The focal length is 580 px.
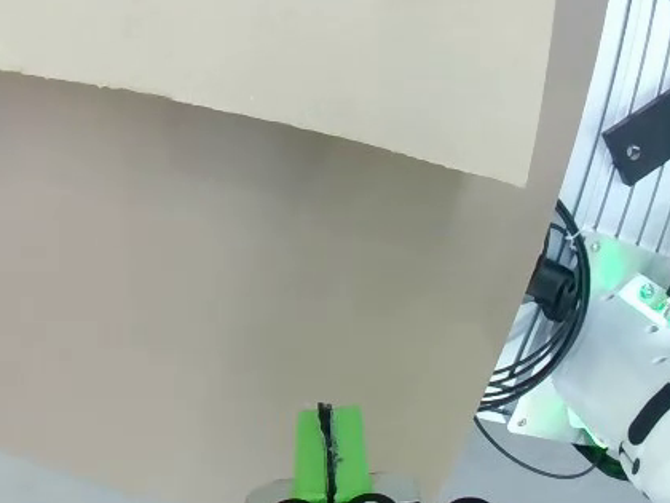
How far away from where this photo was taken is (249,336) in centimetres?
43.3

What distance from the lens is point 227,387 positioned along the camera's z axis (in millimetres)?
445

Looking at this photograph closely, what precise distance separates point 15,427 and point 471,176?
44.7 centimetres

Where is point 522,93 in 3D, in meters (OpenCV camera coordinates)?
(0.092, -0.076, 0.264)

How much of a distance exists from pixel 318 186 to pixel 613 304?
0.352m

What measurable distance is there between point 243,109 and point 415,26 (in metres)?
0.091

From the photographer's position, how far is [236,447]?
18.18 inches

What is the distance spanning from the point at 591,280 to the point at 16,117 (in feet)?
1.816

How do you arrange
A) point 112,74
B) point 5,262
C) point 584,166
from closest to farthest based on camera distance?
point 112,74 → point 5,262 → point 584,166

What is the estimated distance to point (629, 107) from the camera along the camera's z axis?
53.6 centimetres

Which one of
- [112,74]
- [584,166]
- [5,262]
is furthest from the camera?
[584,166]

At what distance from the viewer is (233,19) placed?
0.824 ft

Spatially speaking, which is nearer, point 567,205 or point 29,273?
point 29,273

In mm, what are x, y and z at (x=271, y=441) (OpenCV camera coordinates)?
(-51, 158, 460)

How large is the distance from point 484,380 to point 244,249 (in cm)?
21.7

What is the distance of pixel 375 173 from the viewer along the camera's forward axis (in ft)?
1.315

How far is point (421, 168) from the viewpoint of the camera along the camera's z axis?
401 mm

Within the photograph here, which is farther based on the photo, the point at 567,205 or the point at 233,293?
the point at 567,205

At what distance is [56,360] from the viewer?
1.428ft

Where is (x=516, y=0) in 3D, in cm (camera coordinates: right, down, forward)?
(9.3, -12.5, 26.2)

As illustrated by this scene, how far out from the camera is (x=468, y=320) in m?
0.434

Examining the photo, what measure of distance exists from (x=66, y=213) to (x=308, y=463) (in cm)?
34.7

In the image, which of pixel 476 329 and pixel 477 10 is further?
pixel 476 329
